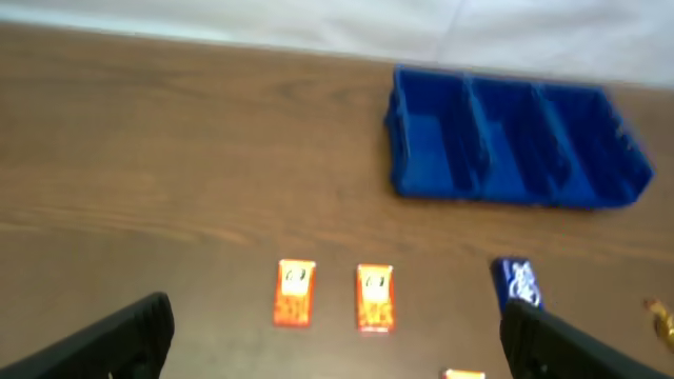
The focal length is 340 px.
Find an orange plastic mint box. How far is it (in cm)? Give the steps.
Location: (293, 300)
Edge pixels: (291, 325), (296, 260)
Apparent span = √((296 − 291)² + (325 − 260)²) = 65 px
True span ≈ 6.5 cm
Distance from the camera = focal length × true span / apparent span = 340 × 6.5 / 65 = 34.0 cm
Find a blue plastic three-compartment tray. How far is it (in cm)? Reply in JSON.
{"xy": [507, 141], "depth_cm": 49.6}
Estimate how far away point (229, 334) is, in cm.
32.7
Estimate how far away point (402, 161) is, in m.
0.394
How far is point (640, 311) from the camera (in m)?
0.379
